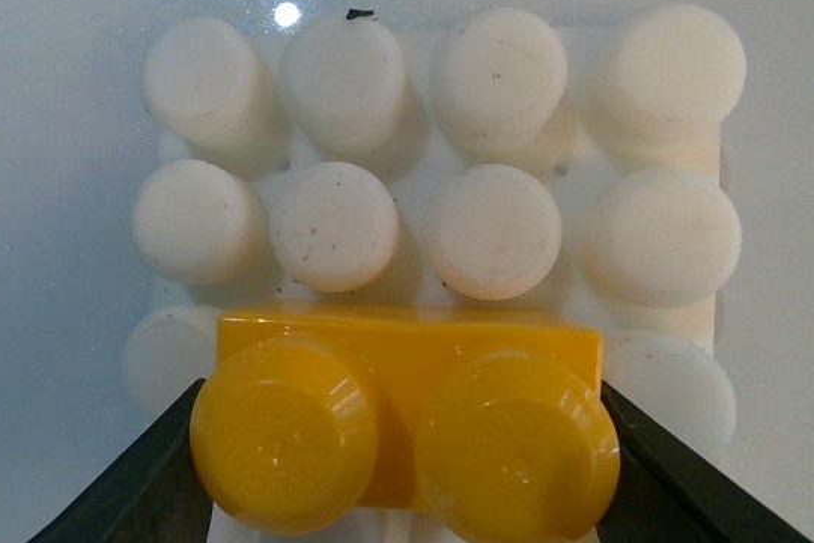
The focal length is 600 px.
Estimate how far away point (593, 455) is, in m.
0.07
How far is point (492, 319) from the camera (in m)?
0.09
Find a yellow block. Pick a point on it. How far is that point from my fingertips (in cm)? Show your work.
Where the fingertips would meet: at (396, 401), depth ≈ 10.2 cm
Yellow block: at (462, 415), depth ≈ 7.4 cm
Forward = object depth − fingertip depth = 7.4 − 10.2 = -2.8 cm
Right of the fingertips ≈ 0.6 cm
Down from the fingertips ≈ -0.4 cm
Straight-line distance = √(forward² + right² + down²) = √((-2.8)² + 0.6² + (-0.4)²) = 2.9 cm
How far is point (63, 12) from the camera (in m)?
0.16
